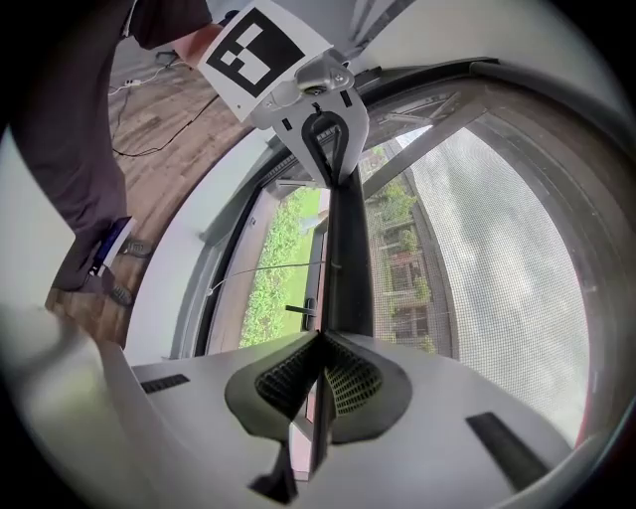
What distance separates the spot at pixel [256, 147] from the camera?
62.0 inches
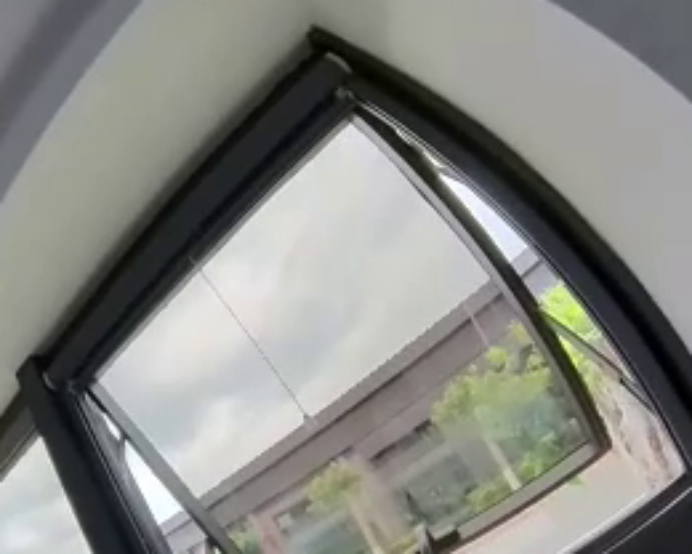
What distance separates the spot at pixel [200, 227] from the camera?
29.1 inches
